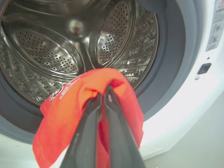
[request] depth check: point <4, 153> vs point <222, 7>, which is farther
[reply] The more distant is point <4, 153>.
[request] Taking depth into account, what's the distance between point <205, 139> and point <157, 118>? In cm, please.
[reply] My estimate is 49 cm.
[request] Estimate the distance between the camera and point <175, 67>. In cm, please.
[reply] Approximately 24 cm.
